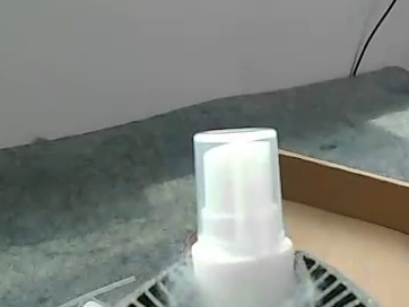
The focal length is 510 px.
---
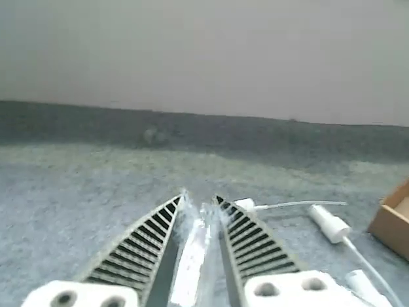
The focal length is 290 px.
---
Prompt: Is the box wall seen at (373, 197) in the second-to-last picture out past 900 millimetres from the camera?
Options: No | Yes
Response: No

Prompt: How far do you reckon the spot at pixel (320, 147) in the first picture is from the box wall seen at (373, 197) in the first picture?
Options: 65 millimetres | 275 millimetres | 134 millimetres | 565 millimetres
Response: 134 millimetres

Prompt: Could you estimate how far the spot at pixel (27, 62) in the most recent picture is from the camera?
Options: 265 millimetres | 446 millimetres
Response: 446 millimetres

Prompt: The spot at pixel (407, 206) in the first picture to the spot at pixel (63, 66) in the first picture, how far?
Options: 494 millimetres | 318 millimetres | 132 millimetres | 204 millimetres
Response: 318 millimetres

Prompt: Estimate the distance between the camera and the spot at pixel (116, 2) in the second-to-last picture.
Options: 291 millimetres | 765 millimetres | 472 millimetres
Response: 472 millimetres

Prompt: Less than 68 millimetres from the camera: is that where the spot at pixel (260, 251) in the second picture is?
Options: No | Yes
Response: No

